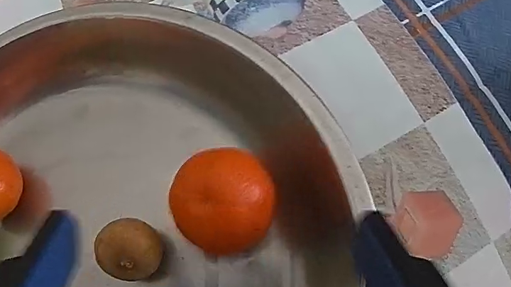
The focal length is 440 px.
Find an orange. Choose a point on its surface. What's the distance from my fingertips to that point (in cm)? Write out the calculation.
Where the fingertips would meet: pixel (215, 222), depth ≈ 12.9 cm
Orange: pixel (223, 198), depth ≈ 14.6 cm
Forward = object depth - fingertip depth = 14.6 - 12.9 = 1.7 cm
Right of the fingertips ≈ 0.3 cm
Down from the fingertips ≈ -0.4 cm
Distance = √(forward² + right² + down²) = √(1.7² + 0.3² + (-0.4)²) = 1.8 cm
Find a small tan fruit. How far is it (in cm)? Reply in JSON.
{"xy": [129, 250], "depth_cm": 15.3}
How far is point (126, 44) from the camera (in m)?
0.195
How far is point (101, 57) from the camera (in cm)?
20.2
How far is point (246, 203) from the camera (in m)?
0.145
